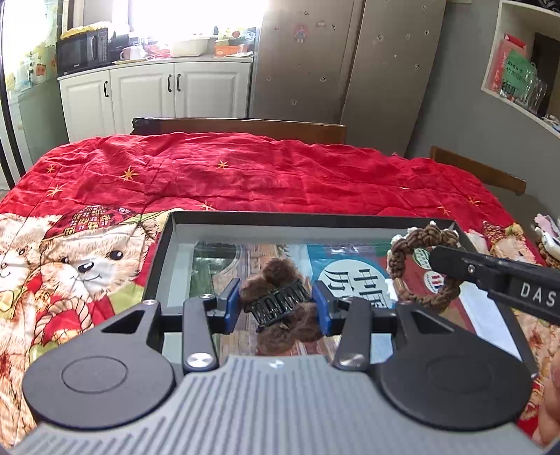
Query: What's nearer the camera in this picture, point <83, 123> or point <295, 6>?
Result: Point <295, 6>
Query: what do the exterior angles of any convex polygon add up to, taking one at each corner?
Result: they always add up to 360 degrees.
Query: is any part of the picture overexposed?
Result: yes, the top near the window
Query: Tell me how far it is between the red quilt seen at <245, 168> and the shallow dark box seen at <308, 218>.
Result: 149 mm
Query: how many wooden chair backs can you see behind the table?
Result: two
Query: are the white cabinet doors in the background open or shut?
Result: they're shut
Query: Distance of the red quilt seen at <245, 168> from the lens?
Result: 350 mm
